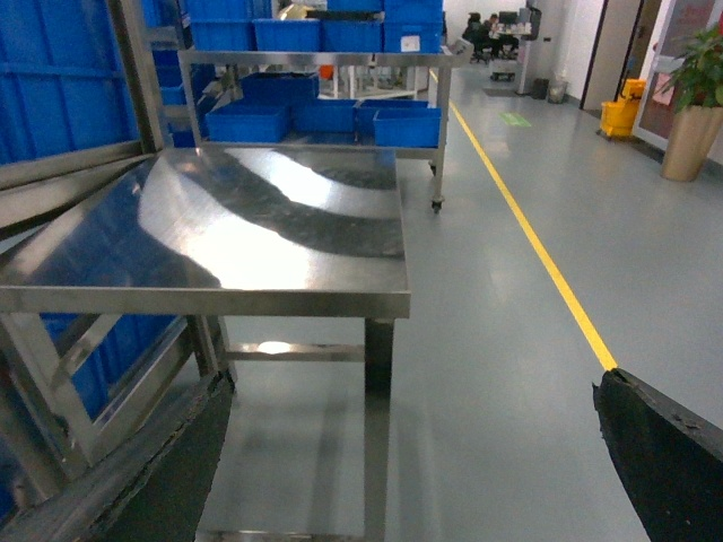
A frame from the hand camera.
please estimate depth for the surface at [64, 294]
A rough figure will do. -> Depth: 53 cm.
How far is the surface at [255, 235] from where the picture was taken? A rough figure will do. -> I'd say 66 cm.
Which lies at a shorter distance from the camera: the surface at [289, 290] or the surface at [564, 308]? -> The surface at [289, 290] sits closer.
